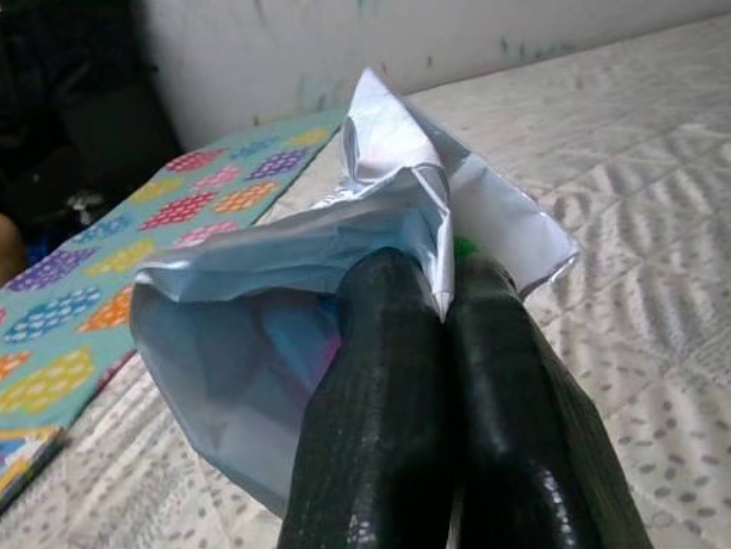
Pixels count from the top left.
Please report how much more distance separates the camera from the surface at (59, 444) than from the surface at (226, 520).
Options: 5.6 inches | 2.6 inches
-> 5.6 inches
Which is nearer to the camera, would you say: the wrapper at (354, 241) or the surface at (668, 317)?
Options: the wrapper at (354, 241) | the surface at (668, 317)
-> the wrapper at (354, 241)
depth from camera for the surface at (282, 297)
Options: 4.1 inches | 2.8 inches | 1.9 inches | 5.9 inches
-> 4.1 inches
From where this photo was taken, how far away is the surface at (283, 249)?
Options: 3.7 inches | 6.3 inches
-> 3.7 inches
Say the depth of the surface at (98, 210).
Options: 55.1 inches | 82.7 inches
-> 55.1 inches
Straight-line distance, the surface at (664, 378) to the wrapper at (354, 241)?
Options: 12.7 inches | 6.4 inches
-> 12.7 inches
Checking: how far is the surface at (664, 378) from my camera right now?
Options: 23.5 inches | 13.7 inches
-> 13.7 inches
